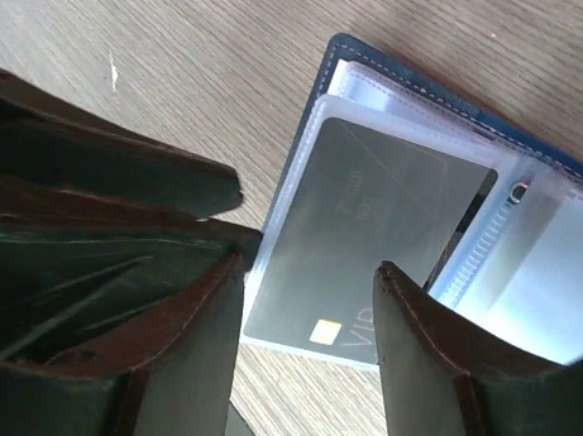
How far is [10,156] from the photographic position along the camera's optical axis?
0.428 feet

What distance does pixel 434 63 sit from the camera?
158mm

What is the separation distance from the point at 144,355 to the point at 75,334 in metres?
0.077

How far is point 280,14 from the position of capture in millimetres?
200

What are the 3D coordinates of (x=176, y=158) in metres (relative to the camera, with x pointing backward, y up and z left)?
(-0.155, 0.018, 0.035)

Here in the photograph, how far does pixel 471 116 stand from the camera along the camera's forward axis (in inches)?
5.88

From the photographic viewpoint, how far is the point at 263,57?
21.1cm

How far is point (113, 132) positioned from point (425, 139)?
0.090 meters

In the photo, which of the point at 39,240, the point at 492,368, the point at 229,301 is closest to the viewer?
the point at 492,368

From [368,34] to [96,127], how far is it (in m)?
0.097

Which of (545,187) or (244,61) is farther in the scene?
(244,61)

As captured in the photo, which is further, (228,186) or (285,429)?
(285,429)

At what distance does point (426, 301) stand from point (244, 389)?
0.602ft

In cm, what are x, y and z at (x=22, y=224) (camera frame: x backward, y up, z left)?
(-10.2, -0.1, 5.4)

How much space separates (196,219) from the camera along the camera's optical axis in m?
0.141

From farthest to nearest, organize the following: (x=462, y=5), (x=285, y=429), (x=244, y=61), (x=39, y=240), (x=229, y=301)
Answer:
(x=285, y=429) > (x=244, y=61) > (x=462, y=5) > (x=229, y=301) > (x=39, y=240)

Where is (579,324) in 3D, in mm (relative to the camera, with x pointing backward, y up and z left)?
(-134, -30, -80)

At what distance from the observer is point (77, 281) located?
0.424ft

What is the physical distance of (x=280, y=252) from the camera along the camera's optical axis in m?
0.150

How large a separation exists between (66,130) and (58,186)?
0.057 ft

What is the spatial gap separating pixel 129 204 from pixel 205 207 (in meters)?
0.042

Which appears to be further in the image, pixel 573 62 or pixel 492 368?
pixel 573 62

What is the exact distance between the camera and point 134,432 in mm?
62
